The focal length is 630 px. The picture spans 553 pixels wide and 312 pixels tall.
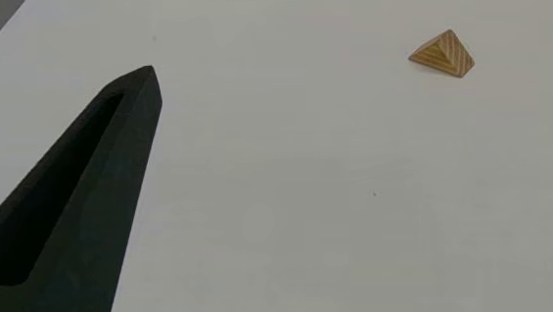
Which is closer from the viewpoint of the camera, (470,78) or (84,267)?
(84,267)

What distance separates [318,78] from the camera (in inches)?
18.98

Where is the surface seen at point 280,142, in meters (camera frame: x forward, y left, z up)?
(0.432, -0.004, 0.009)

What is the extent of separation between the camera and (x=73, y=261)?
8.3 cm

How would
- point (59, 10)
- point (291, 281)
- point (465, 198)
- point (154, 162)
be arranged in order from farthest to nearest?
1. point (59, 10)
2. point (154, 162)
3. point (465, 198)
4. point (291, 281)

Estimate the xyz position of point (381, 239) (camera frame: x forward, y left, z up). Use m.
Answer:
(0.363, -0.061, -0.048)

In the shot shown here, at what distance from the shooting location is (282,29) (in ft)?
1.762

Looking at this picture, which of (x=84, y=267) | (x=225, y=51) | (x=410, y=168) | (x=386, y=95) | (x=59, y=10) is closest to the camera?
(x=84, y=267)

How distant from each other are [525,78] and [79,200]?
43.4cm

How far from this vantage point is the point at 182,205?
398 mm

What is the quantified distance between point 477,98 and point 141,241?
0.250m

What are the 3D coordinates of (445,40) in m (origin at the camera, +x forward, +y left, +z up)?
(0.477, -0.132, 0.090)

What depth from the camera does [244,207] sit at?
1.285 feet

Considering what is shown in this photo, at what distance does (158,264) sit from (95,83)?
0.620 ft

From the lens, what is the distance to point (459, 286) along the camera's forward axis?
335mm

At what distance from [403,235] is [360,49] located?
0.636ft

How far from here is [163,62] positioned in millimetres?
515

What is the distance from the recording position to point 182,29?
1.803 feet

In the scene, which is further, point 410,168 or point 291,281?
point 410,168

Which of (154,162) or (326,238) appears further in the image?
(154,162)

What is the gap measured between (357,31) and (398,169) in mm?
167

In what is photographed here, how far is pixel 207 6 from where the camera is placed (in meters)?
0.576

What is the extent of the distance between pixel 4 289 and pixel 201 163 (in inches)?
13.75
